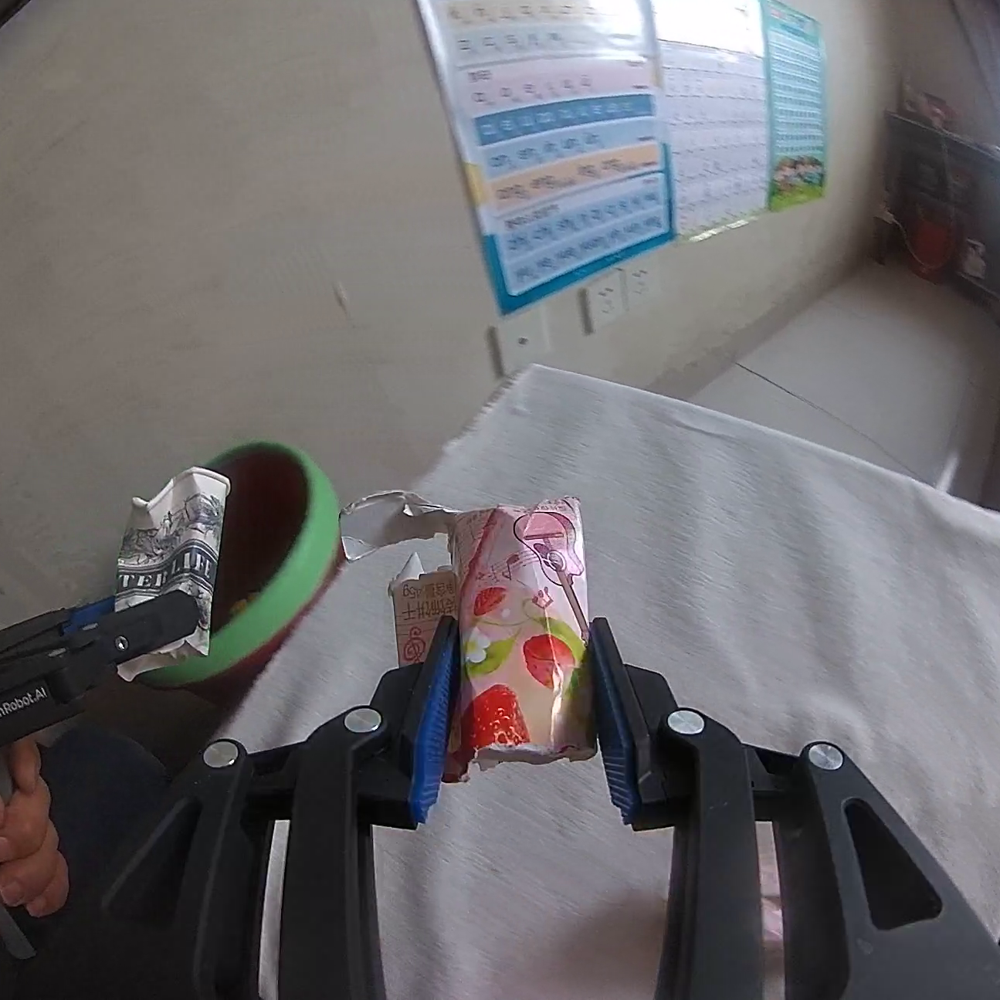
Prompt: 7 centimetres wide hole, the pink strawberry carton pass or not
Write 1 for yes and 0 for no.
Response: 1

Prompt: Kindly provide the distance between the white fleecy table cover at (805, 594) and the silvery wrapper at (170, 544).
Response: Approximately 34.3 centimetres.

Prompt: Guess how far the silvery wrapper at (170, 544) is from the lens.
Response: Approximately 16.7 centimetres.

